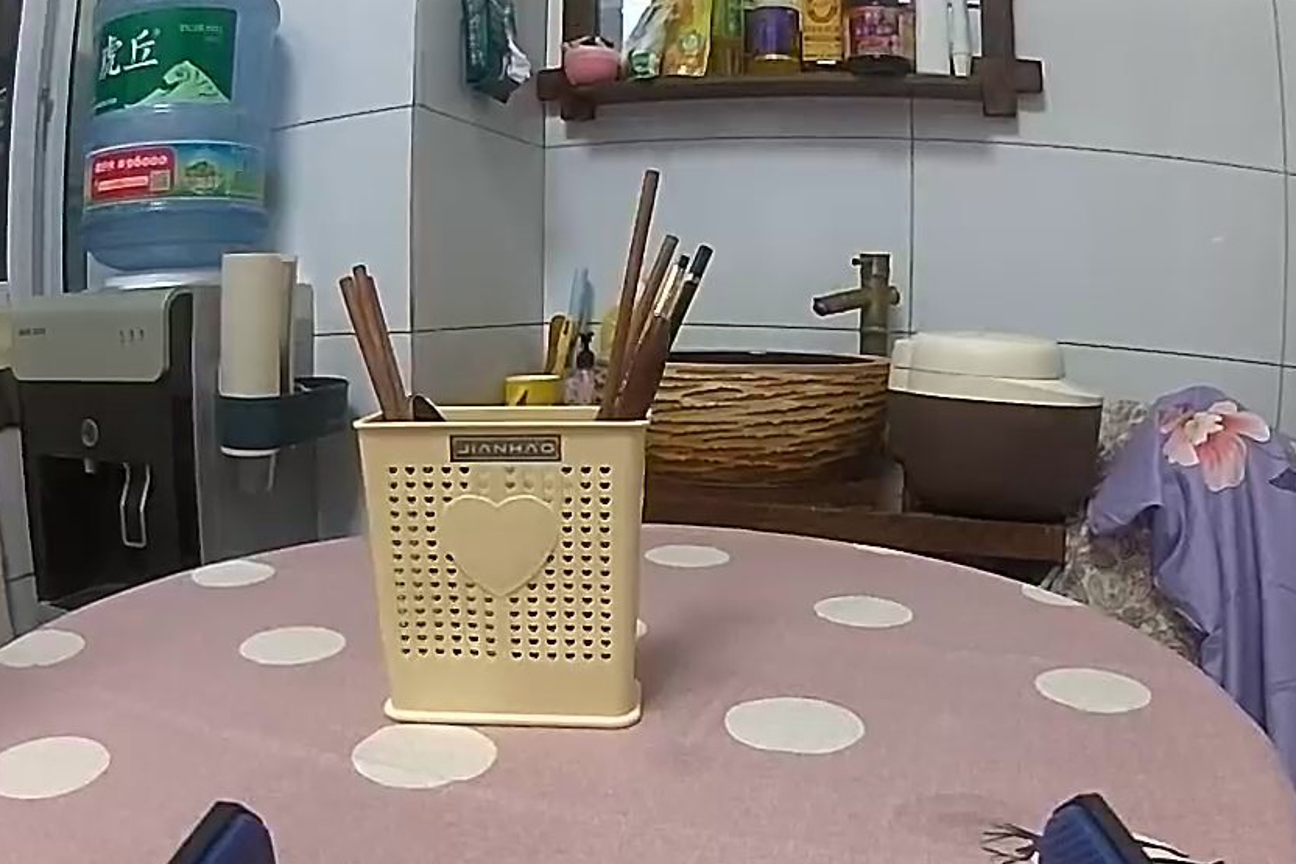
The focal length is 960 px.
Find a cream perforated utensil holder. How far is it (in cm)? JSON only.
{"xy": [502, 516], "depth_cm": 45.0}
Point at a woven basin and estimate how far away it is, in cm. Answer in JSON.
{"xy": [736, 417], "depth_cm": 105.4}
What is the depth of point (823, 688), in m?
0.528
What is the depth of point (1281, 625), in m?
0.793
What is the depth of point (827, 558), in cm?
80.7
